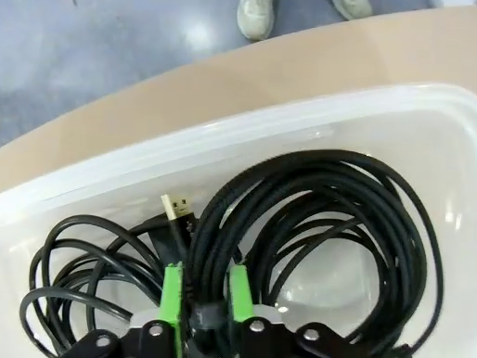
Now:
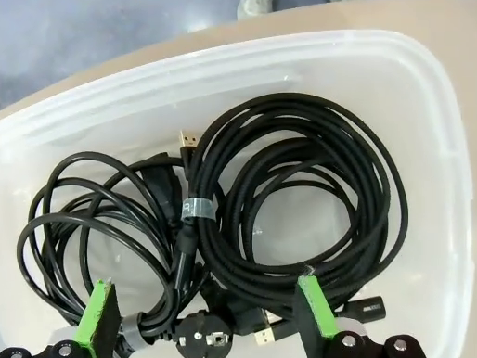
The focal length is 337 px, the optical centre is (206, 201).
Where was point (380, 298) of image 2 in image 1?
[406, 346]
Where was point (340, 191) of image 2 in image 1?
[367, 241]
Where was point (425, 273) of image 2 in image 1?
[451, 309]
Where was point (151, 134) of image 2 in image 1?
[157, 189]
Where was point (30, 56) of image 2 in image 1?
[25, 69]
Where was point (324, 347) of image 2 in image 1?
on the gripper
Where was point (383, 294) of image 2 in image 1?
[408, 334]
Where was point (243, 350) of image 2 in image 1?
out of view
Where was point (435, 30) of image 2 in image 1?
[464, 47]
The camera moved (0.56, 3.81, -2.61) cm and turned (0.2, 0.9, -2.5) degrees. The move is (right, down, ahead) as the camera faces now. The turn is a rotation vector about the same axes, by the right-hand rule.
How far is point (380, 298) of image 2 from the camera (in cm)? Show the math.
In image 1: (406, 346)
Lens distortion: too large to triangulate
Estimated depth ≈ 21.2 cm
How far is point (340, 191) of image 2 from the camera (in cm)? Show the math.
In image 1: (367, 241)
Lens distortion: too large to triangulate
Estimated depth ≈ 22.7 cm
